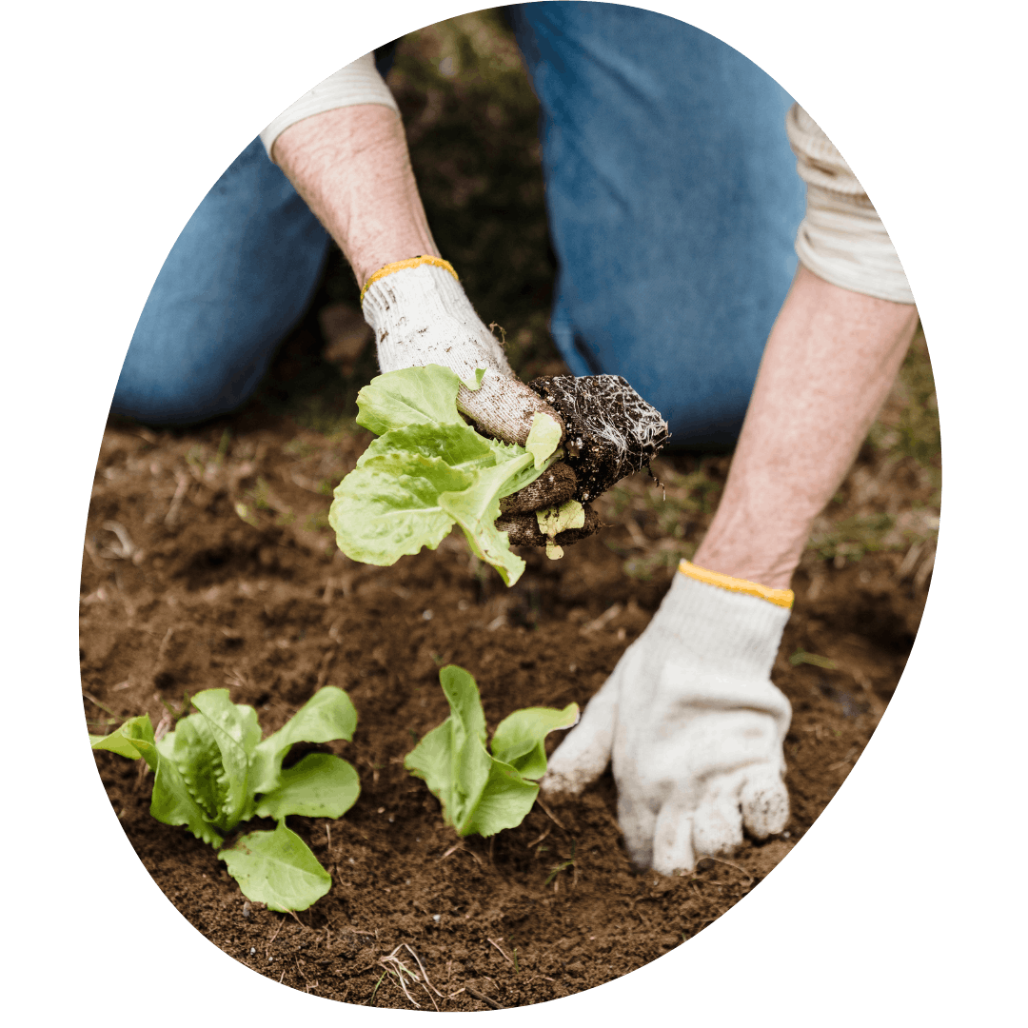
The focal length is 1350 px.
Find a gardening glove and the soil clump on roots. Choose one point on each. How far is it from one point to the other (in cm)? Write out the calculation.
Gardening glove: pixel (690, 723), depth: about 89.1 cm
Soil clump on roots: pixel (603, 428), depth: about 75.5 cm
Difference in the image plane: about 19.8 cm
Depth difference = 89.1 - 75.5 = 13.6 cm
Distance = sqrt(difference in the image plane^2 + depth difference^2) = sqrt(19.8^2 + 13.6^2) = 24.0 cm
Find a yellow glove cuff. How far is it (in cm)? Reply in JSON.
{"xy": [738, 585], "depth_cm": 87.3}
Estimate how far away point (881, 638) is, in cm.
105.2
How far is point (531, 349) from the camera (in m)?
0.86
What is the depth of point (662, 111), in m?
0.84
